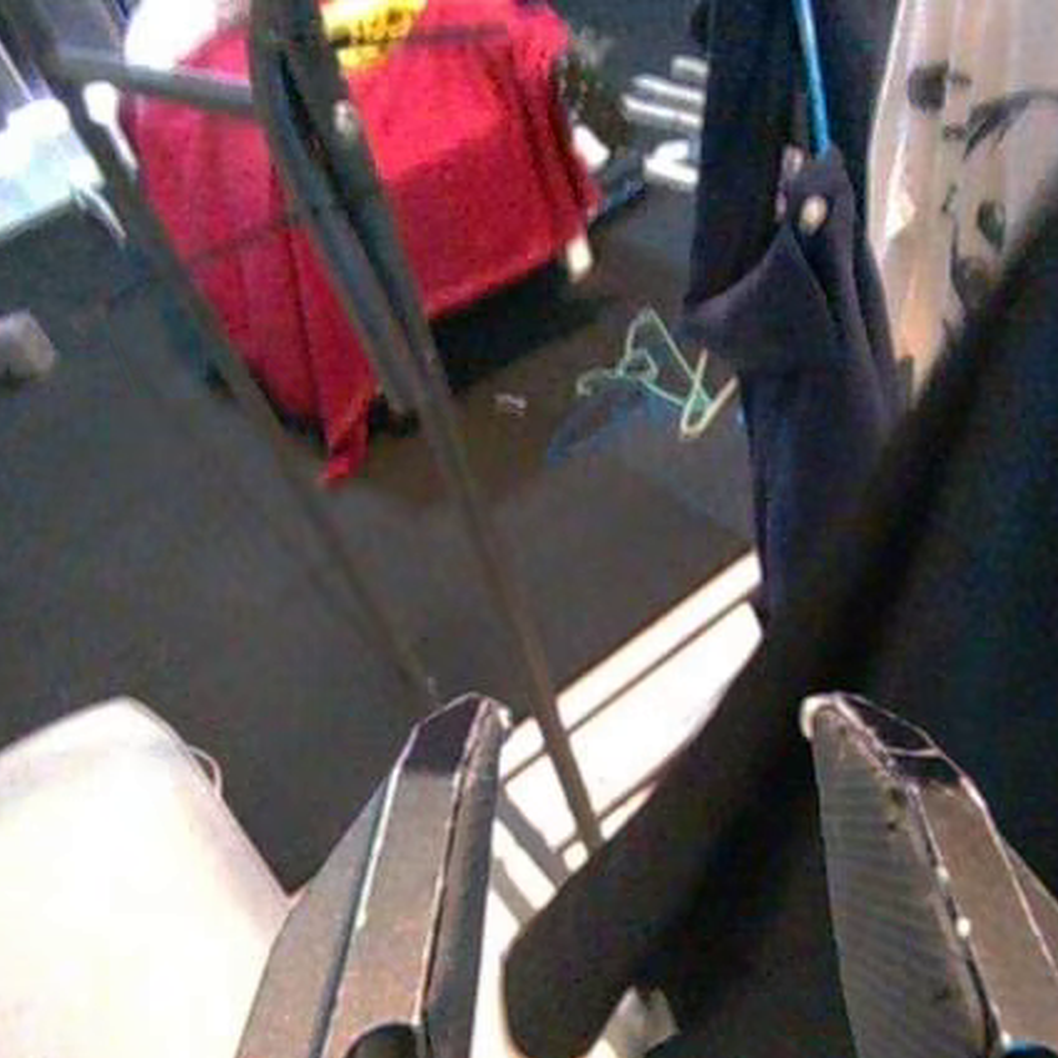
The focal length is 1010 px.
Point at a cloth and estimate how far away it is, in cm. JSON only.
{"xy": [782, 292], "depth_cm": 49.7}
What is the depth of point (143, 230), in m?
0.748
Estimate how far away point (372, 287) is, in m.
0.455
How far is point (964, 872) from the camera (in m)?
0.079
